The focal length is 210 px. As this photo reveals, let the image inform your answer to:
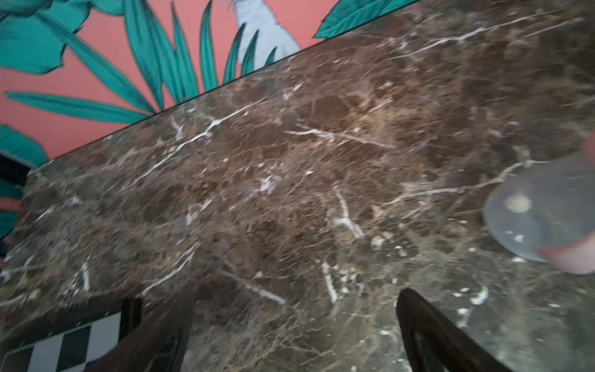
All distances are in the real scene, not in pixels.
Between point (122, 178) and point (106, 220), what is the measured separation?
6.8cm

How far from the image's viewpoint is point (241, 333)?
22.1 cm

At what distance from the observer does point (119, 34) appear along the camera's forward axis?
0.332 meters

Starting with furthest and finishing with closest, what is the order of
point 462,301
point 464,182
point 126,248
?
point 126,248
point 464,182
point 462,301

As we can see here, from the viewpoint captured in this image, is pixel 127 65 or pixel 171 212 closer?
pixel 171 212

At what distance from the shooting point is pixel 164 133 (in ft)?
1.253

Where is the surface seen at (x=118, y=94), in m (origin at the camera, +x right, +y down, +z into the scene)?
(-0.324, -0.149, 0.389)

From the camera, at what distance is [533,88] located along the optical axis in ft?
1.009

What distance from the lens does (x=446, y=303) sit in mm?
207

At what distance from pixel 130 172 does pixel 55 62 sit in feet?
0.618

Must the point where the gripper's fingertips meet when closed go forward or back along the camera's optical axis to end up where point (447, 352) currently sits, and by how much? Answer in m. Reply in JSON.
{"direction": "back", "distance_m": 0.028}

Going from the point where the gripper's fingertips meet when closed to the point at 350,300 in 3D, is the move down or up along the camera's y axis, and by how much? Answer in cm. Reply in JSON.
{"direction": "down", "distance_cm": 6.8}

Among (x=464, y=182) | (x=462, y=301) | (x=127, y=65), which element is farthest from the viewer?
(x=127, y=65)

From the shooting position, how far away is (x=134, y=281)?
264mm

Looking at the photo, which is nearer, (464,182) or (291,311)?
(291,311)

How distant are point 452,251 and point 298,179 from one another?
7.63 inches

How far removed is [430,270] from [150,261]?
336mm

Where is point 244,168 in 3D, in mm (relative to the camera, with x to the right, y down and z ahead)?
(-74, -17, 319)

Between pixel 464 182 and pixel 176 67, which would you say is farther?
pixel 176 67

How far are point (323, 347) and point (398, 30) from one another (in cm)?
52.0

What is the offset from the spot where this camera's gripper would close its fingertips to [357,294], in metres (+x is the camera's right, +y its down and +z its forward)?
(0.069, 0.063, 0.127)

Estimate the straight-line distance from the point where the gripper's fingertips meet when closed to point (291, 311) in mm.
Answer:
152

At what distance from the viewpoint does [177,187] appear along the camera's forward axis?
32.1cm

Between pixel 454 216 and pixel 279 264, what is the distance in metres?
0.211

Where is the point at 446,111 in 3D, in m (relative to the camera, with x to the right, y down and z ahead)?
(0.230, -0.096, 0.312)

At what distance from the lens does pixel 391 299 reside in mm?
215

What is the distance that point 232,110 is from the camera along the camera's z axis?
382 mm
